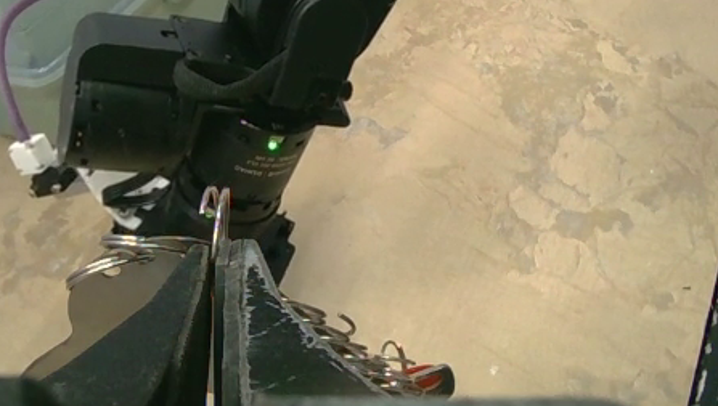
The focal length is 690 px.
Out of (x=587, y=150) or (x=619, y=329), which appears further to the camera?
(x=587, y=150)

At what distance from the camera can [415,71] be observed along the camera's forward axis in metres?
0.65

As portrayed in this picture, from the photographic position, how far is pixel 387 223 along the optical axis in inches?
20.72

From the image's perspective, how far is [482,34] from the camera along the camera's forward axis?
26.19 inches

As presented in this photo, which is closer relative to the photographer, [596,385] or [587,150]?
[596,385]

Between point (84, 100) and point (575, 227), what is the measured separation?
1.118ft

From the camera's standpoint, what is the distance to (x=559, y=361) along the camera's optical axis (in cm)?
42.8

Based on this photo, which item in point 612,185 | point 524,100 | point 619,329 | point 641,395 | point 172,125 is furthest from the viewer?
point 524,100

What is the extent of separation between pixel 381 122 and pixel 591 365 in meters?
0.27

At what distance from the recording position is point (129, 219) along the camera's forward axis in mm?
371

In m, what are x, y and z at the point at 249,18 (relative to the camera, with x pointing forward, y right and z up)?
(0.292, -0.048, 0.080)

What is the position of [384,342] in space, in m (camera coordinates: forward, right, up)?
(0.458, 0.014, -0.088)

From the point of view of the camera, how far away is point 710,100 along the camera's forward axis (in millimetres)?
546

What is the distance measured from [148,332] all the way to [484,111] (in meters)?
0.52

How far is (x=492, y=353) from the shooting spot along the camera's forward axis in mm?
438

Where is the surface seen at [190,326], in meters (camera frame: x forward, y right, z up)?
(0.095, -0.024, -0.017)

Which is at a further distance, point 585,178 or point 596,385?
point 585,178

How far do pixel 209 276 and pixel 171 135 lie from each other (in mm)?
195

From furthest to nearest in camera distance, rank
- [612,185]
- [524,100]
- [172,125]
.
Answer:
1. [524,100]
2. [612,185]
3. [172,125]

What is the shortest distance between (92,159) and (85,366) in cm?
23.6

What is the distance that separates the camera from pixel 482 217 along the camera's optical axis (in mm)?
513

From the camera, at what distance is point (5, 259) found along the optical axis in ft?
1.94

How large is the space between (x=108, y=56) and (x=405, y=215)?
11.58 inches
